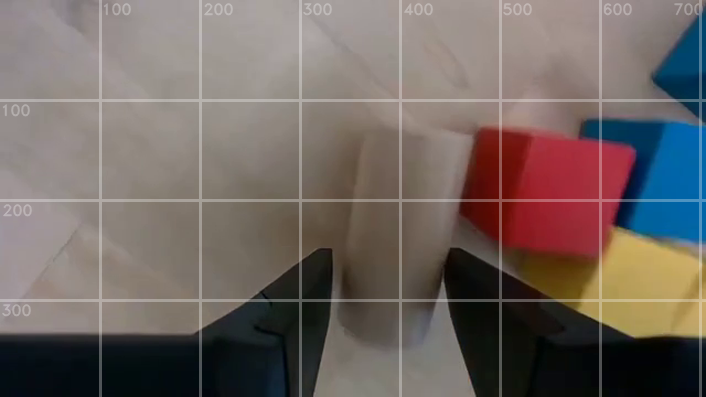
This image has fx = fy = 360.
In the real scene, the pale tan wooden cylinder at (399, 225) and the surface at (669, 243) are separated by 7.8cm, point to point.
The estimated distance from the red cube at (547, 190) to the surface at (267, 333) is 7.4cm.
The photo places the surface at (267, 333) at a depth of 5.8cm.
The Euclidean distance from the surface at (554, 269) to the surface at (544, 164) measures 4.0cm.
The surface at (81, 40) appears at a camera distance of 10.1cm.
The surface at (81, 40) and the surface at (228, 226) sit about 6.8cm from each other.
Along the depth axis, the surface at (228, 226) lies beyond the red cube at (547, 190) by 2.8cm.
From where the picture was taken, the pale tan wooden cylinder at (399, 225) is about 9.1cm away.
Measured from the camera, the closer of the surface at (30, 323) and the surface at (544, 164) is the surface at (544, 164).
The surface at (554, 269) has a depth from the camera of 10.9cm.
